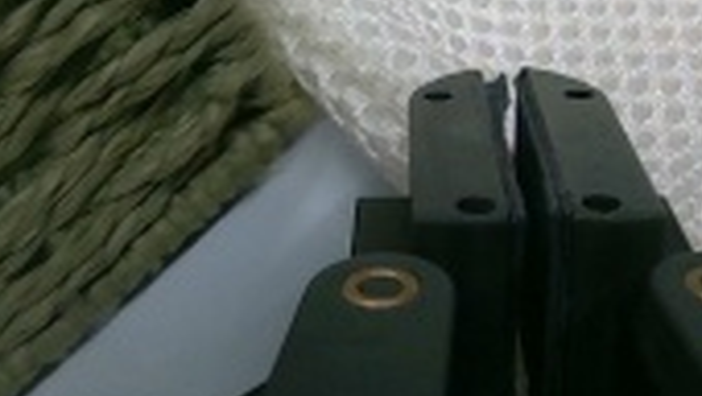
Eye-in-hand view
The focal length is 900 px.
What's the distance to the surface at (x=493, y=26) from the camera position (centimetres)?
Approx. 12.1 centimetres.

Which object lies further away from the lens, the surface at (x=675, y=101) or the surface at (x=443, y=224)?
The surface at (x=675, y=101).

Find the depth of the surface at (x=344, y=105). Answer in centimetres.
Approx. 12.0 centimetres.

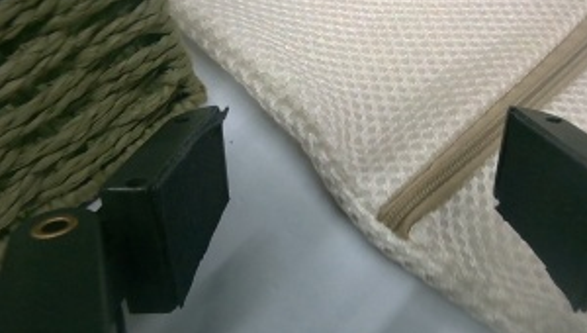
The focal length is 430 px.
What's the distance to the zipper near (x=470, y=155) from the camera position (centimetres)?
Approx. 11.7 centimetres.

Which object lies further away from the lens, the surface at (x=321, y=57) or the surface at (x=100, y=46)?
The surface at (x=321, y=57).

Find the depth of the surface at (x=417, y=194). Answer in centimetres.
Approx. 11.4 centimetres.

